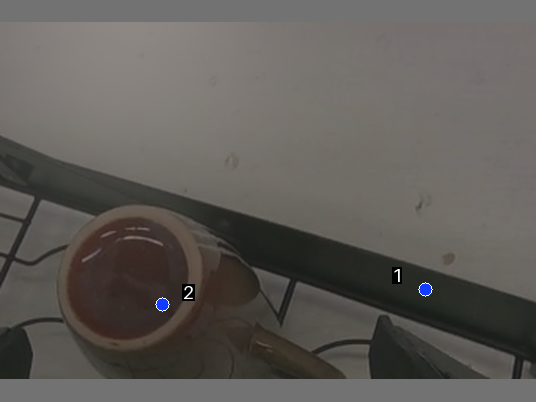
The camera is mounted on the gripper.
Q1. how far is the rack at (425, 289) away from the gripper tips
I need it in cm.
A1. 9.9

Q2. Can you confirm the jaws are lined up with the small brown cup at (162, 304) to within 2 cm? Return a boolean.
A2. true

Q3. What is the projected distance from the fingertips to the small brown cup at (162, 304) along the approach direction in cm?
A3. 2.1

